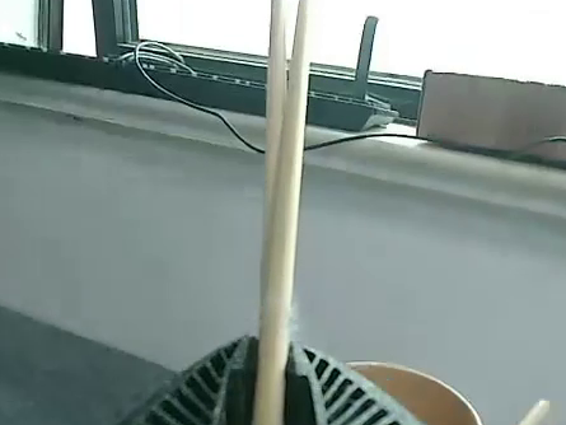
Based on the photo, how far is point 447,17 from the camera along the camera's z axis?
603 mm

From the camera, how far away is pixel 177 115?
0.58 meters

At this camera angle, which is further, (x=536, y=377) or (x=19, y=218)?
(x=19, y=218)

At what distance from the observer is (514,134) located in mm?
422

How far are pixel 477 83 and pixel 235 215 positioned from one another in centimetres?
25.9

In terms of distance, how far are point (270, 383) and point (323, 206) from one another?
0.40 meters

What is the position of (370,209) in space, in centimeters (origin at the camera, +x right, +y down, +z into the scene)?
(7.6, -0.3, 49.2)

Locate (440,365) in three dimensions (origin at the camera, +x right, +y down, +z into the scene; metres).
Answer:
(0.133, 0.129, 0.471)

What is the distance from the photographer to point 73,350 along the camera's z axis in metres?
0.71

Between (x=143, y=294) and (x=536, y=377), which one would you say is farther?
(x=143, y=294)

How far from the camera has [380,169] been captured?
0.47 m

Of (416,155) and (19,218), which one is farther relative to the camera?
(19,218)

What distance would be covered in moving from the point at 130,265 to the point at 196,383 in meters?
0.56

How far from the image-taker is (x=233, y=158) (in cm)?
56.5

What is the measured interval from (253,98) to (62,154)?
0.27m

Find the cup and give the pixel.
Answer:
(431,402)

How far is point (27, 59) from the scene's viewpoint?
671mm

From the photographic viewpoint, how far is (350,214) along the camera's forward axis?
0.50 metres
